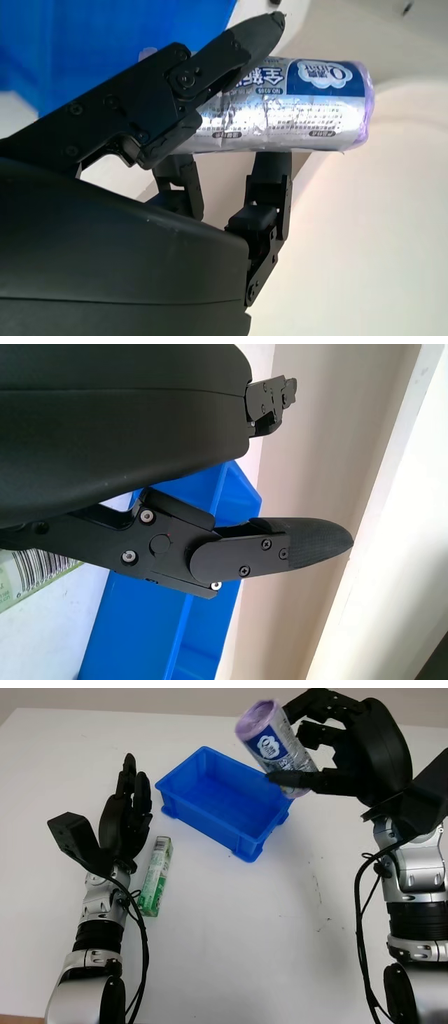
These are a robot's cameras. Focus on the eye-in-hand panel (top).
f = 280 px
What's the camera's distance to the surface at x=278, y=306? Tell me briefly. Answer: 573 millimetres, roughly.
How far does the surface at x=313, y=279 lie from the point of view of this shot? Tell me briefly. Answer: Somewhere near 577 millimetres.
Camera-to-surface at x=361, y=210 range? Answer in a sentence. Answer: It's about 593 millimetres away.
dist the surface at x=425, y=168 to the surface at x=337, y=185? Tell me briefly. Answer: Just about 202 millimetres.
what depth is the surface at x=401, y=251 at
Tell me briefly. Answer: Estimated at 576 millimetres.
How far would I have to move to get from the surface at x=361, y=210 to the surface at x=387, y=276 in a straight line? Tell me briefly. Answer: Estimated: 143 millimetres.
